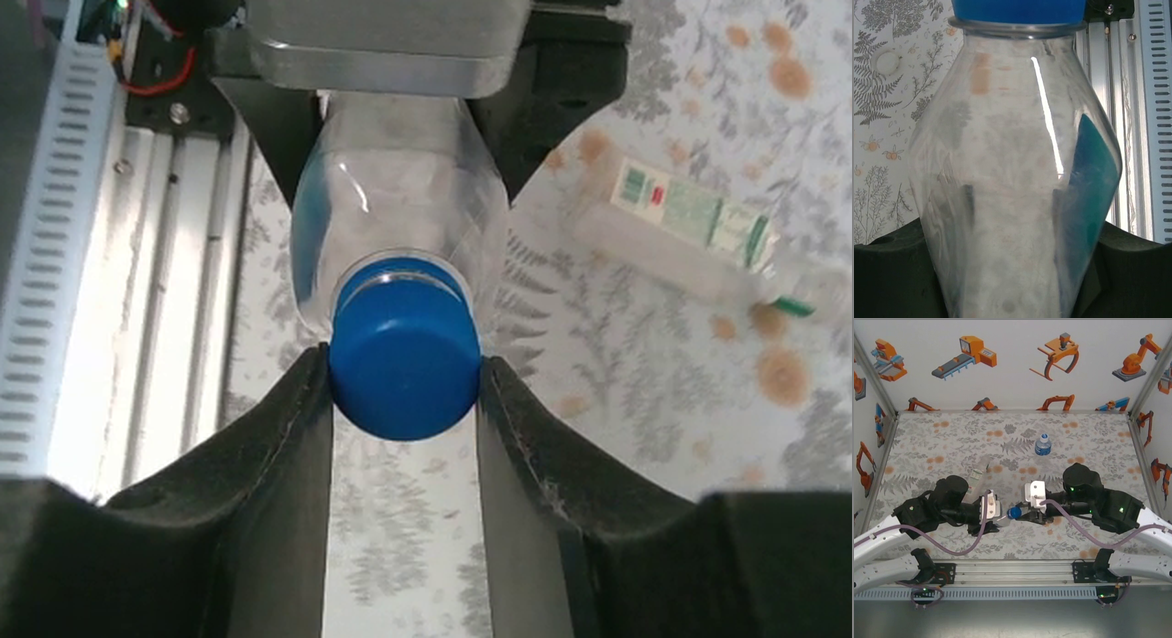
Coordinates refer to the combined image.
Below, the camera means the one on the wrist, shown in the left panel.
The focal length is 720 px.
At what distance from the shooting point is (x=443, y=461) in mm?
449

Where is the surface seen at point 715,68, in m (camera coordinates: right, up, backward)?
(0.238, 0.206, -0.581)

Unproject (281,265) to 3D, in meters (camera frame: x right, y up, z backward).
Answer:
(-0.093, 0.034, -0.461)

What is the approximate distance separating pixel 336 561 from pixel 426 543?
0.05 meters

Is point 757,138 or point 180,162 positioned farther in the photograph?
point 757,138

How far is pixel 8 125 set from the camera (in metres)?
0.45

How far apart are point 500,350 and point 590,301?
0.08 m

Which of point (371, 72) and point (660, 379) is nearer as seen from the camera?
point (371, 72)

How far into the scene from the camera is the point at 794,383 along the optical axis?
51.6 centimetres

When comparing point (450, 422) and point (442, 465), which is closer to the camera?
point (450, 422)

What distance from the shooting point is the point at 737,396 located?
504 millimetres

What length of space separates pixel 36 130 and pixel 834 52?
2.095ft

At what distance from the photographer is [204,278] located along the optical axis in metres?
0.45

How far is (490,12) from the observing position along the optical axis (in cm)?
10.1

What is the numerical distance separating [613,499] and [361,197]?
0.10m

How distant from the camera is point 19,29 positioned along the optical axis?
0.47 meters

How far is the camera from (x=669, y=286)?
0.52 meters

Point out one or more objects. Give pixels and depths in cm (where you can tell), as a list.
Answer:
- white-and-green label (689, 229): 46.1 cm
- small clear plastic bottle (380, 233)
